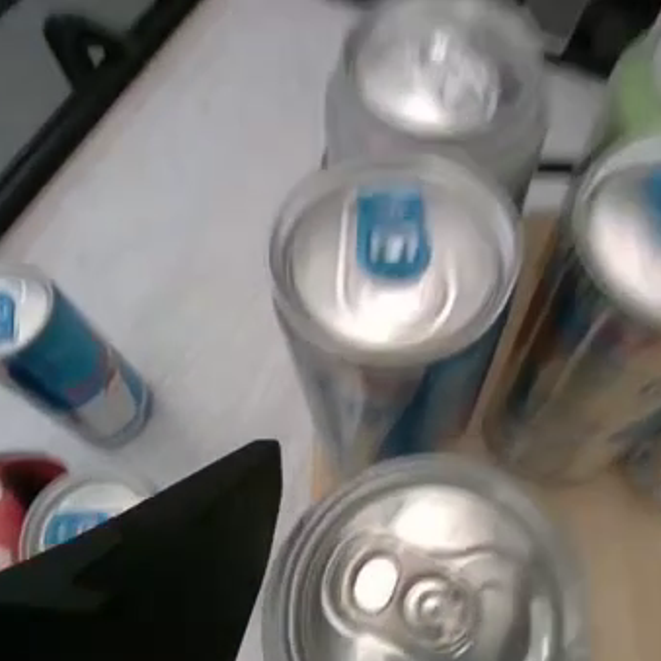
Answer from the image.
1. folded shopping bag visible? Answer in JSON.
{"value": false}
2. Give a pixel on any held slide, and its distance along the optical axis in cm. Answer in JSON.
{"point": null, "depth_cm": null}
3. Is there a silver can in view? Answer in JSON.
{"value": true}
